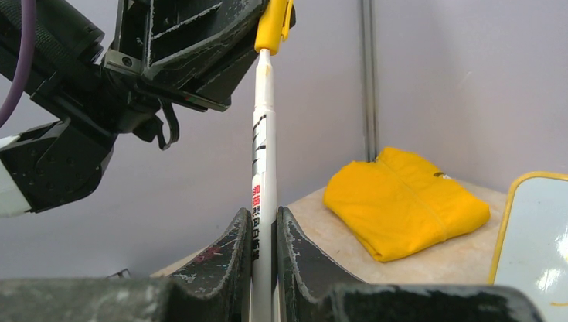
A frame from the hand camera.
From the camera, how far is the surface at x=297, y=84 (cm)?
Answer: It's about 81.2 cm away.
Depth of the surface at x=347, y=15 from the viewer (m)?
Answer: Its depth is about 0.844 m.
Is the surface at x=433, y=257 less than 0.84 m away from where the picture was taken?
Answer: Yes
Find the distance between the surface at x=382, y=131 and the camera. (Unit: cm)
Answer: About 98.0 cm from the camera.
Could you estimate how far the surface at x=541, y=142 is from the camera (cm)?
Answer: It's about 65.6 cm away.
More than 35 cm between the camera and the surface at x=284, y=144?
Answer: Yes
